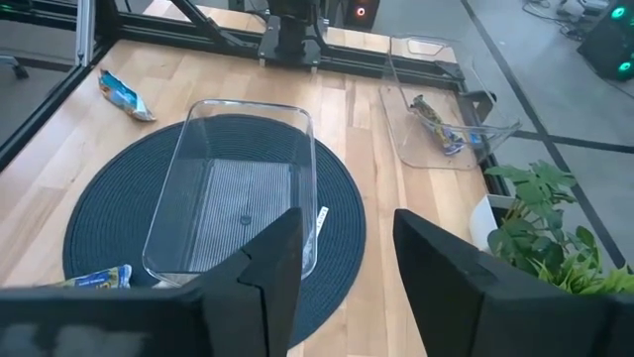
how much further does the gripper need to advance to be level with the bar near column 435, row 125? 14.9in
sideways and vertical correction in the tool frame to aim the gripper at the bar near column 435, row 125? 6.5in right / 1.6in down
